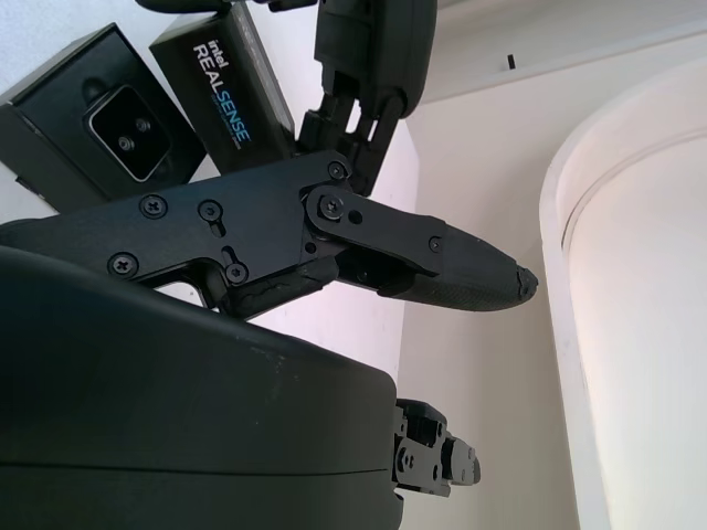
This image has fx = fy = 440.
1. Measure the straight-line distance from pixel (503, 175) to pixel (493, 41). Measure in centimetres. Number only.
65.0
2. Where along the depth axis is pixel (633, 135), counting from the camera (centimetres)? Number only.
96.7
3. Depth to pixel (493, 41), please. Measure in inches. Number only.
59.1
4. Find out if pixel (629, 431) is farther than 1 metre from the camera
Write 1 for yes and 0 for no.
0
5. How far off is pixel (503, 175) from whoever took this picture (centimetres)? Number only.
115.2
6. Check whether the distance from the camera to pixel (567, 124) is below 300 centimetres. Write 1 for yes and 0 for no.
1
